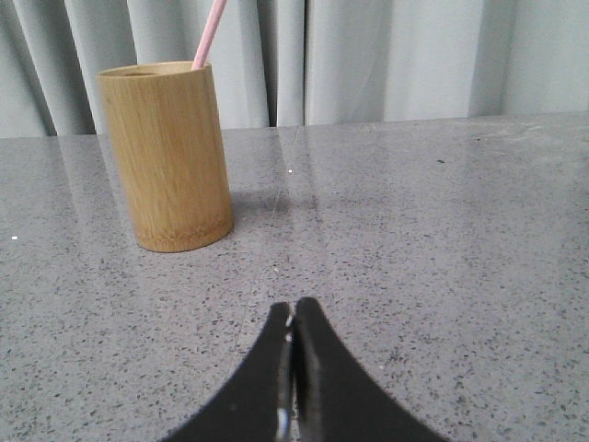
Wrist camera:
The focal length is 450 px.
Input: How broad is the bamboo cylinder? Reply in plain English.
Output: In reality, the bamboo cylinder is 7 centimeters wide.
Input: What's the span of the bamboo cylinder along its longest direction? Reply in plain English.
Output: Based on the photo, the length of the bamboo cylinder is estimated at 15 centimeters.
